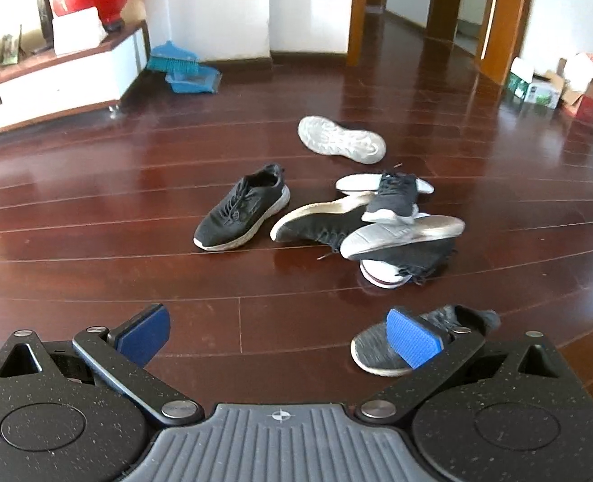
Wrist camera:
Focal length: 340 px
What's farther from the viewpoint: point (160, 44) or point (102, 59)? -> Point (160, 44).
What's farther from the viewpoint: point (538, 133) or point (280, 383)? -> Point (538, 133).
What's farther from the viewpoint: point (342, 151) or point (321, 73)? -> Point (321, 73).
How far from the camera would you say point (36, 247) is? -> 688 millimeters.
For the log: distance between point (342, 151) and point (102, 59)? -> 955 millimeters.
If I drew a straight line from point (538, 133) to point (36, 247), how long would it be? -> 2001 millimeters.
